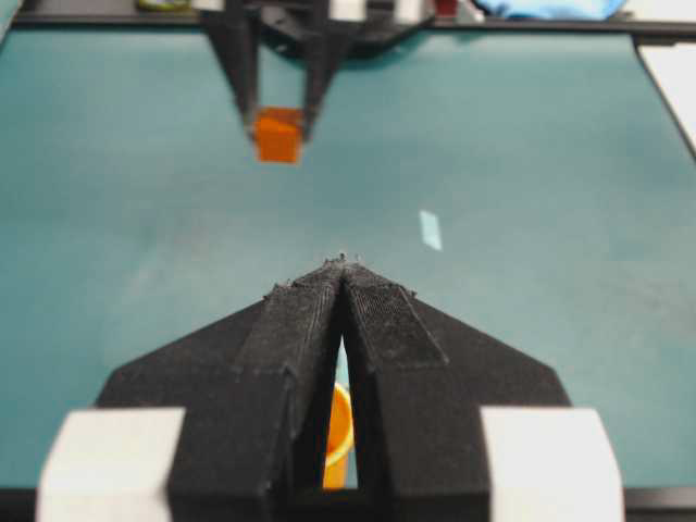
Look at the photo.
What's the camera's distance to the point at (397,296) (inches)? It's roughly 3.9 inches from the lens.
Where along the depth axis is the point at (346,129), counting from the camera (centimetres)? Close to 62.0 centimetres.
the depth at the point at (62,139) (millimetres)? About 597 millimetres.
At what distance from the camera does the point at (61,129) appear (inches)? The camera is 24.0 inches from the point at (61,129).
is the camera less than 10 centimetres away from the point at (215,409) yes
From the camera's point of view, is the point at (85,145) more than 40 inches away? no
